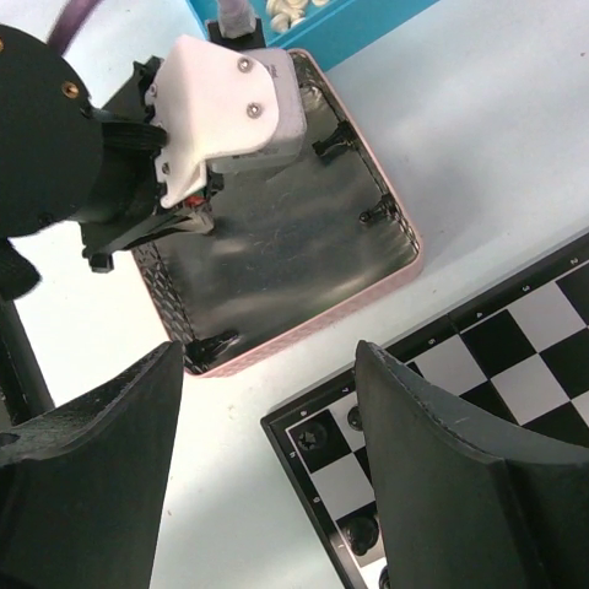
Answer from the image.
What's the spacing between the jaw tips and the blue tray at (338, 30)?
267 mm
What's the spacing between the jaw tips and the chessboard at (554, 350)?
210 mm
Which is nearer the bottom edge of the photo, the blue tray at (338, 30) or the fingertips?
the fingertips
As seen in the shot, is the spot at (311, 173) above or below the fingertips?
above
